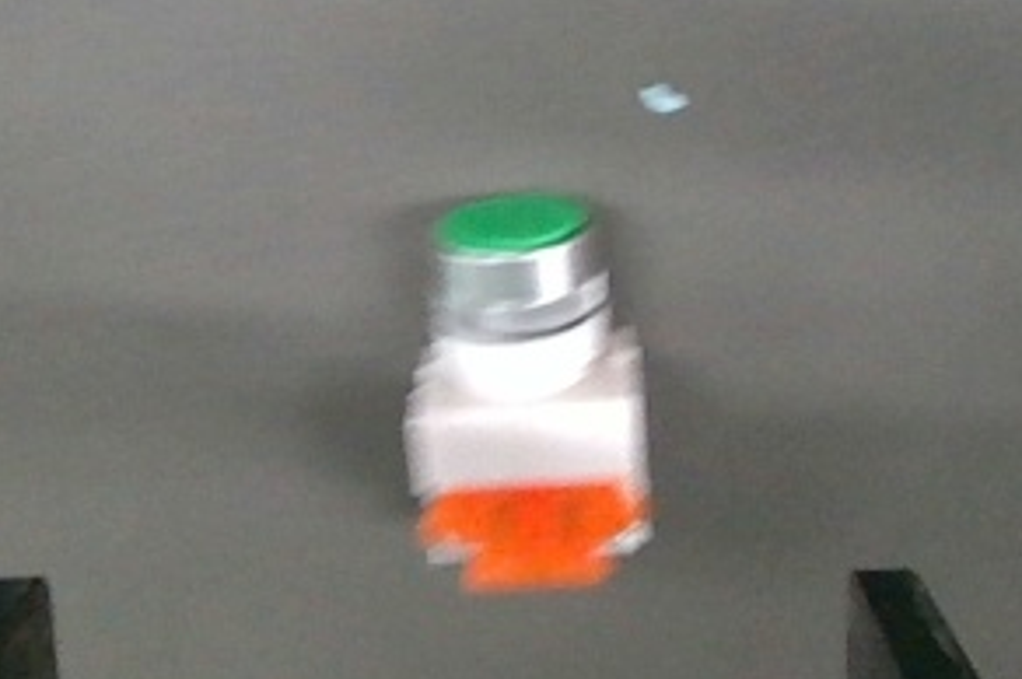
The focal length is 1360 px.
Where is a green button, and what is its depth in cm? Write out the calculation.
Position in the image: (505, 222)
Edges: (439, 224), (589, 224)
Size in pixels = 589 − 439 = 150 px
Real size ≈ 2.6 cm
Depth = focal length × real size / size in pixels = 1360 × 2.6 / 150 = 23.6 cm
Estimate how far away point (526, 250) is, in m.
0.225
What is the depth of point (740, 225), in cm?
24.3
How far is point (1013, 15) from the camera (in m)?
0.230
